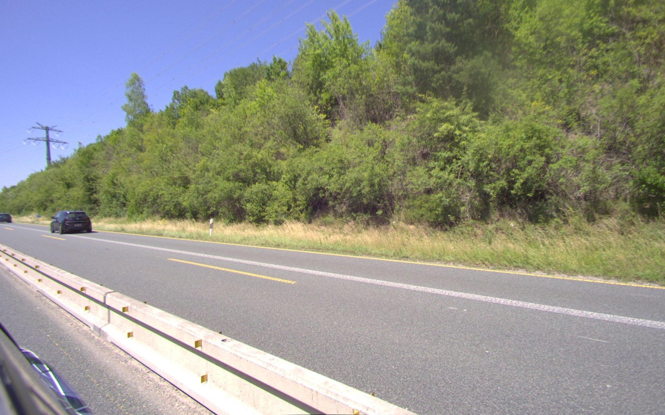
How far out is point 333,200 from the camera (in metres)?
17.2

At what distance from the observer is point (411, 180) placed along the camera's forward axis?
1394 centimetres

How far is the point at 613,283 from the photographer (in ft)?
21.0

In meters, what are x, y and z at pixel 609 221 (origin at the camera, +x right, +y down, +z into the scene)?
(8.01, 0.42, 9.80)

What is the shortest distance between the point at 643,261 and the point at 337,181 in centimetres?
1044

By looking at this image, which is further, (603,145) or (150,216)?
(150,216)

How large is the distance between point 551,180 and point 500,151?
71.7 inches

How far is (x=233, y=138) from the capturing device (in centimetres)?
2483

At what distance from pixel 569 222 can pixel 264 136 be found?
1812 centimetres

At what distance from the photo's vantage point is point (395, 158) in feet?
48.1

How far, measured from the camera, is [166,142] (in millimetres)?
36438

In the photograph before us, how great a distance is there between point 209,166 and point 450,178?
16871mm

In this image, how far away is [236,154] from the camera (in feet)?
70.0

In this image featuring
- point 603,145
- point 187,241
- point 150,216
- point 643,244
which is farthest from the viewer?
point 150,216

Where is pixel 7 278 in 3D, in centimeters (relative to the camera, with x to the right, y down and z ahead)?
(-723, 159, 782)

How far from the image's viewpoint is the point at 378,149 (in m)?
16.8

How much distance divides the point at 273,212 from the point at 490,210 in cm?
1091

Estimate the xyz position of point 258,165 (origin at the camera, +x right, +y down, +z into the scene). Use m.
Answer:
(-4.23, -2.45, 21.36)

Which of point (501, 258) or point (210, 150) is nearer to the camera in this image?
point (501, 258)

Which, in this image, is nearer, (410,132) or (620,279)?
(620,279)

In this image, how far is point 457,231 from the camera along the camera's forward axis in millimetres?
12422

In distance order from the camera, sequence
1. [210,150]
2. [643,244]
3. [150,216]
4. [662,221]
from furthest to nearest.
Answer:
1. [150,216]
2. [210,150]
3. [662,221]
4. [643,244]

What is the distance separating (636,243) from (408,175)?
23.5 ft
